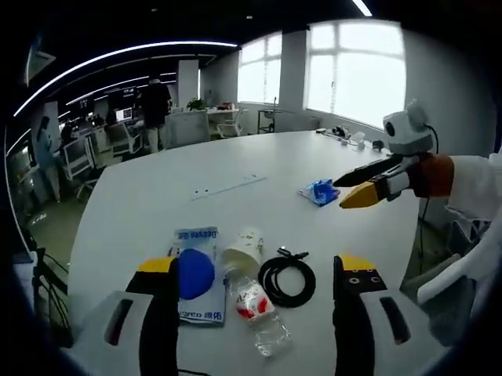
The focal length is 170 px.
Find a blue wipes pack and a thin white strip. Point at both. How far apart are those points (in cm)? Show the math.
Blue wipes pack: at (319, 191), depth ≈ 53.0 cm
Thin white strip: at (227, 186), depth ≈ 56.3 cm
Difference in the image plane ≈ 31.2 cm
Depth difference = 56.3 - 53.0 = 3.3 cm
Total distance = √(difference in the image plane² + depth difference²) = √(31.2² + 3.3²) = 31.4 cm
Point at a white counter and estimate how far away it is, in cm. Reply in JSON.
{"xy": [235, 168], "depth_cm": 68.8}
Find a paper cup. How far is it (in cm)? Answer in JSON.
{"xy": [242, 248], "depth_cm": 26.0}
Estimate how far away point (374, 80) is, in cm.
150.0
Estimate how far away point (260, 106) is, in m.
3.65
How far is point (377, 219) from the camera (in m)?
0.42
